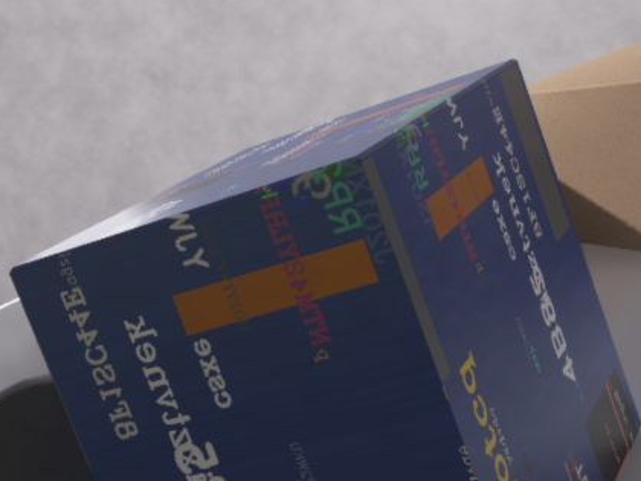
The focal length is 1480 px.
**Question:** Could you estimate how far point (x=505, y=475) is from the camera in cm? A rough figure will do.
**Answer:** 27 centimetres

**Question:** What's the distance to point (x=541, y=231) from the camera position in cm? A rough figure will do.
**Answer:** 33 centimetres

**Question:** How much more depth does point (x=548, y=72) have than point (x=78, y=414) in cm? A rough figure will do.
**Answer:** 260 centimetres

**Question:** How far into the scene is point (x=119, y=417), counting from the camera in cm? A rough figure will do.
**Answer:** 28 centimetres

